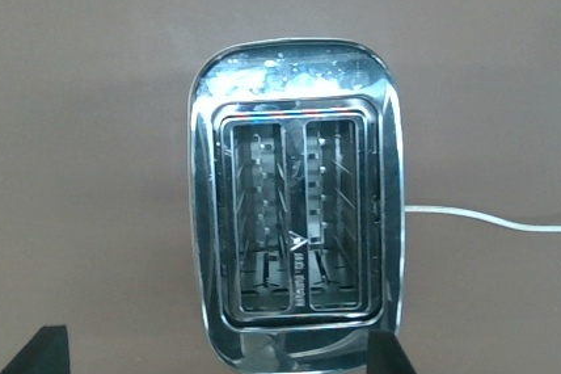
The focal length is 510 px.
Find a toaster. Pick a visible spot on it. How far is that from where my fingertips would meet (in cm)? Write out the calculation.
Where the fingertips would meet: pixel (223, 341), depth: about 16.4 cm
Toaster: pixel (292, 214), depth: about 36.9 cm
Ahead = object depth - fingertip depth = 36.9 - 16.4 = 20.5 cm
Right of the fingertips: about 3.7 cm
Down from the fingertips: about -1.8 cm
Total distance = sqrt(ahead^2 + right^2 + down^2) = sqrt(20.5^2 + 3.7^2 + (-1.8)^2) = 20.9 cm
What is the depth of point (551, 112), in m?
0.536
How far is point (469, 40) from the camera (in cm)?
53.0
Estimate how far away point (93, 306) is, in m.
0.561
